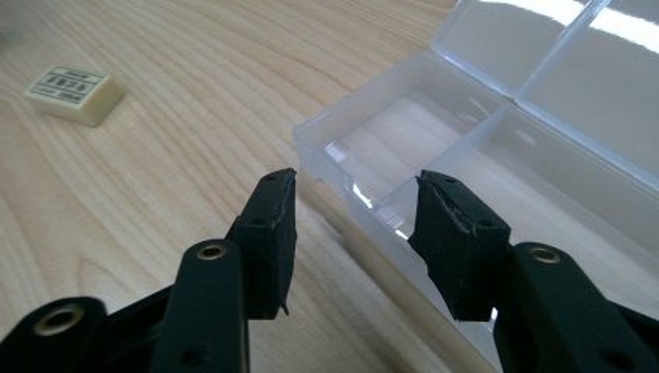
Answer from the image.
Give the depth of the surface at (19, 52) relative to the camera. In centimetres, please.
18.4 centimeters
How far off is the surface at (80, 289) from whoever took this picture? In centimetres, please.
11.3 centimeters
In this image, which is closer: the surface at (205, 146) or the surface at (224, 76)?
the surface at (205, 146)
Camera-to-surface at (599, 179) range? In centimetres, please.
12.9 centimeters
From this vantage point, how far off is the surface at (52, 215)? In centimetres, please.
12.9 centimeters
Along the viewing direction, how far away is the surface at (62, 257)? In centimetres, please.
12.0 centimeters
